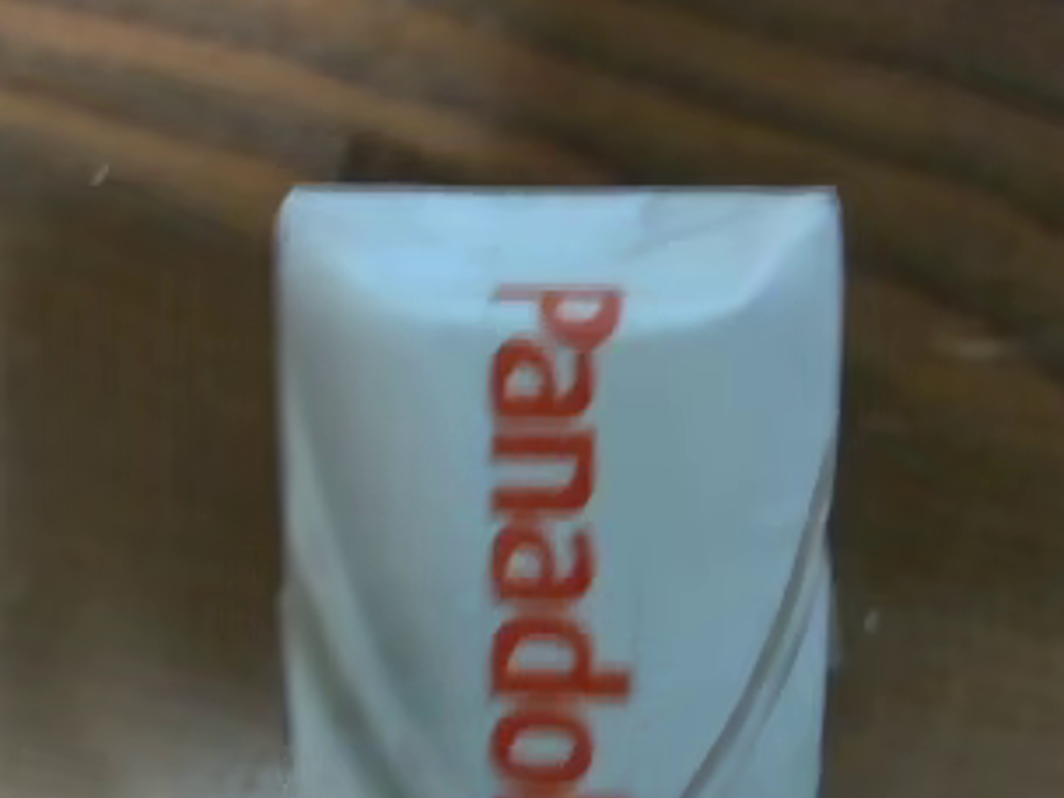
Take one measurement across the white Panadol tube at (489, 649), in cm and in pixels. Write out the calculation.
True span ≈ 4.5 cm
Edge pixels: (288, 649), (824, 649)
Span in pixels = 824 − 288 = 536 px
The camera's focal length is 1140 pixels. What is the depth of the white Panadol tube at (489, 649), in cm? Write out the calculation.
Depth = focal length × true span / span in pixels = 1140 × 4.5 / 536 = 9.6 cm
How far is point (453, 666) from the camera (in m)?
0.095
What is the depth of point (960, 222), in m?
0.124
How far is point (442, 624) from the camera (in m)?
0.095
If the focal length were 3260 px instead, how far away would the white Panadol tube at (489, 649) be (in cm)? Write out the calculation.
Depth = focal length × true span / span in pixels = 3260 × 4.5 / 536 = 27.4 cm
